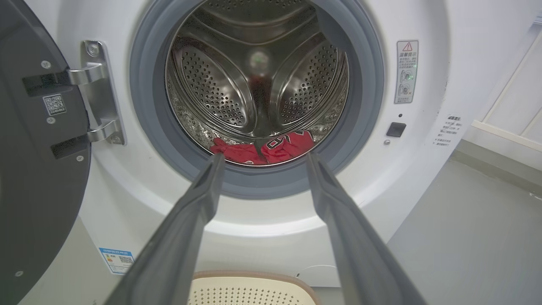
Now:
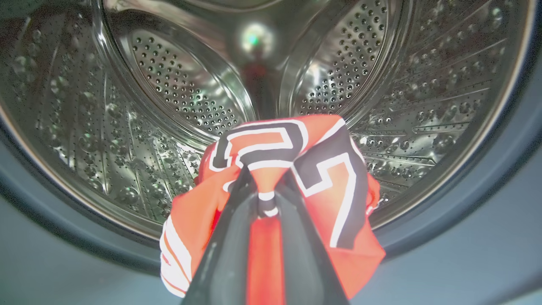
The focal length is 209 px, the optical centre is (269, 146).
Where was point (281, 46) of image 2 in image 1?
[273, 66]
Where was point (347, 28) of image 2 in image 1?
[313, 59]
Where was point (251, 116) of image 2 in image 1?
[250, 107]
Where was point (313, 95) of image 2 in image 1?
[291, 99]
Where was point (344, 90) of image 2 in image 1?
[312, 97]
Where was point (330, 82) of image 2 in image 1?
[302, 91]
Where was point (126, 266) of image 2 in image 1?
[191, 155]
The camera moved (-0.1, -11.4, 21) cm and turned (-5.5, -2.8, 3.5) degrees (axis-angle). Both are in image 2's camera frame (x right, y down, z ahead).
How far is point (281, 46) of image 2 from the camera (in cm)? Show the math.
Same point in image 1: (273, 66)
Lens distortion: small
Corrected for the turn = (273, 66) rotated by (5.5, 2.8, -3.5) degrees = (278, 41)
Shift in y = 41 − 46 = -5 px, too small to triangulate
Depth ≈ 38.8 cm
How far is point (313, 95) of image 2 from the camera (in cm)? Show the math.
Same point in image 1: (291, 99)
Lens distortion: small
Corrected for the turn = (291, 99) rotated by (5.5, 2.8, -3.5) degrees = (298, 75)
Shift in y = 75 − 95 = -20 px
Pixels from centre = 75 − 146 = -71 px
Depth = (focal length × move down − pixels from centre × move ahead) / shift = (209 × (-11.4) − (-71) × 21) / (-20) = (-2382.6 − (-1491)) / (-20) = -891.6 / (-20) = 44.6 cm
